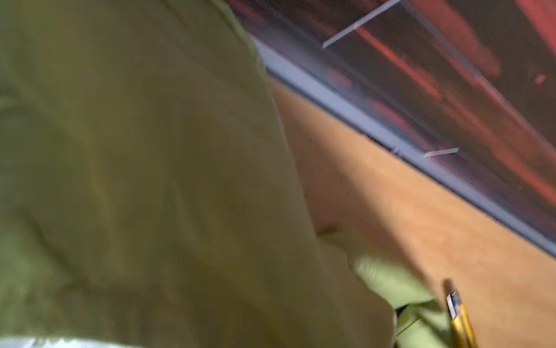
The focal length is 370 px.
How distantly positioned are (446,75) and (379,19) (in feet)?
0.277

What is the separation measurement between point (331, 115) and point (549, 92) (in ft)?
0.729

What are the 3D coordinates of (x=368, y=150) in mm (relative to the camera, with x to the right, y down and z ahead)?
(108, -26, 420)

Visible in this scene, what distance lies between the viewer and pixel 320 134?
39.2 cm

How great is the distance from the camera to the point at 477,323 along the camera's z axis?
0.476 m

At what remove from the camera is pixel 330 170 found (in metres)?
0.393

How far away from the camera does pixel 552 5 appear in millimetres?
204

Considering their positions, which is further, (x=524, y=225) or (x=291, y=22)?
(x=524, y=225)

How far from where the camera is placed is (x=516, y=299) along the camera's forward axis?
52.8 centimetres

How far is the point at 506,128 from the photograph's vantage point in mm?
351

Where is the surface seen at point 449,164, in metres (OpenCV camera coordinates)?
(0.243, -0.012, 0.481)

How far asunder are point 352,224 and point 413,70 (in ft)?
0.547

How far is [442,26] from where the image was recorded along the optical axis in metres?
0.263

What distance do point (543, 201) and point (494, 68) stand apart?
0.325m

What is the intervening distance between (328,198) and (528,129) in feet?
0.733

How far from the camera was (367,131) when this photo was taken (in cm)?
43.6

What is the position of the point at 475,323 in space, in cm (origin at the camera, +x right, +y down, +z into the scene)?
(27.5, 19.6, 47.4)

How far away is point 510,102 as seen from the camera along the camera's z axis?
12.19 inches

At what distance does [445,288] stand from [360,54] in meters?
0.308

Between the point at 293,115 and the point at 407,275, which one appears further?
the point at 407,275

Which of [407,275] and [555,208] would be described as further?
[555,208]

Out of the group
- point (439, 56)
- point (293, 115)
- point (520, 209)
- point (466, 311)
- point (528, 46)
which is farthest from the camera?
point (520, 209)

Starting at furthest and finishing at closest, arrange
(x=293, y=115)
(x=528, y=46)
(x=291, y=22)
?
(x=293, y=115), (x=291, y=22), (x=528, y=46)
